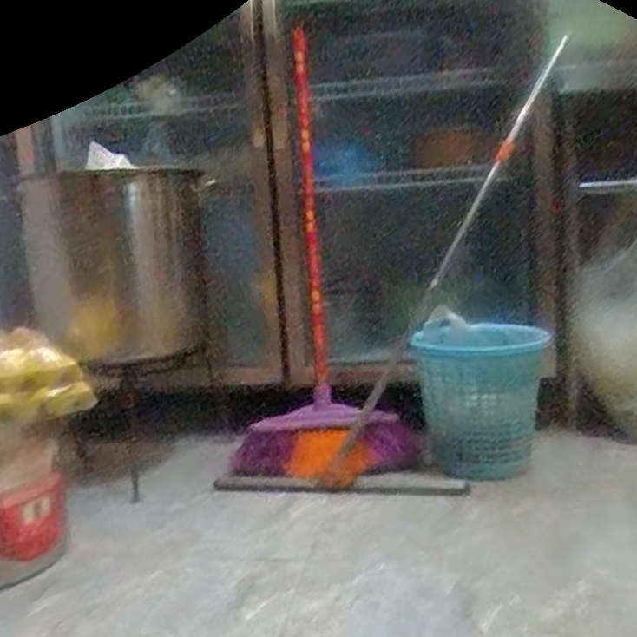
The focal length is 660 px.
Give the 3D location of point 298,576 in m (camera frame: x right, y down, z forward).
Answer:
(-0.028, 0.369, 0.948)

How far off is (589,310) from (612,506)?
1.677 feet

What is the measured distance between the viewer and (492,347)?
1214 mm

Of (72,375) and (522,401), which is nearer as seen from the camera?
(72,375)

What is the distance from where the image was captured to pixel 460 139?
4.434 feet

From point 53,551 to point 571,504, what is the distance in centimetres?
86.4

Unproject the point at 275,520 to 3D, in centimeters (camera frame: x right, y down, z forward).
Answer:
(-7.5, 35.3, 116.2)

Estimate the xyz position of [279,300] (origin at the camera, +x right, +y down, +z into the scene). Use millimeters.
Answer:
(-89, -41, 1524)

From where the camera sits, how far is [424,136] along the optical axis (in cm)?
140.2

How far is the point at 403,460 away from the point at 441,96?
75.5 centimetres

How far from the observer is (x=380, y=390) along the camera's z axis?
1347 mm

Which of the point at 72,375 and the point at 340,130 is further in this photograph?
the point at 340,130

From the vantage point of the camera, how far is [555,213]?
1.612m

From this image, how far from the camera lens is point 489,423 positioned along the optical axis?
1232mm

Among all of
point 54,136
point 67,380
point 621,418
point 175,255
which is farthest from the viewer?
point 54,136

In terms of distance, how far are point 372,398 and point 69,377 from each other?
594 mm

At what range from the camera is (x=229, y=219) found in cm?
155.3

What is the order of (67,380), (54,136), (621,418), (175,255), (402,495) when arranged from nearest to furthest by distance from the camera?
(67,380) < (402,495) < (175,255) < (621,418) < (54,136)

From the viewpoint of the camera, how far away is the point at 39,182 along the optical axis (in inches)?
50.03

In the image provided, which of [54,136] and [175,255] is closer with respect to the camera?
[175,255]

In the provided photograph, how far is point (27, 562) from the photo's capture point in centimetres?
97.8

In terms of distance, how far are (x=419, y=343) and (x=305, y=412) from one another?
279 millimetres

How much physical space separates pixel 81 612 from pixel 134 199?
2.407ft
